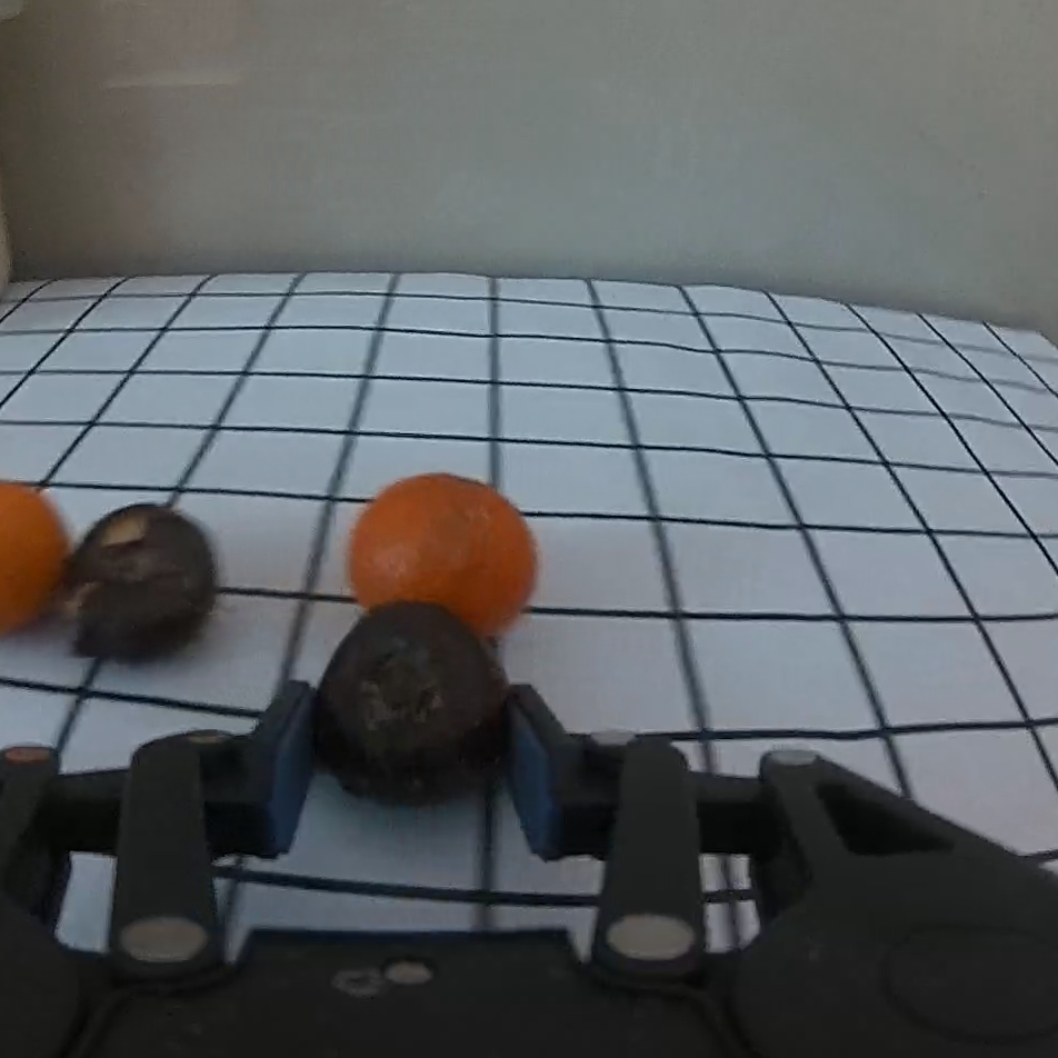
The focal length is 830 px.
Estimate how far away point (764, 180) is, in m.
0.365
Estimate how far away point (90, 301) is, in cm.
37.6
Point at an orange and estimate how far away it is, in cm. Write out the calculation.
Pixel: (439, 554)
Edge pixels: (352, 527), (537, 573)
Size in the image = sqrt((537 - 352)**2 + (573 - 527)**2) = 191 px
Real size ~ 4.2 cm
Depth = focal length * real size / size in the image = 830 * 4.2 / 191 = 18.3 cm
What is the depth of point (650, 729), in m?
0.173
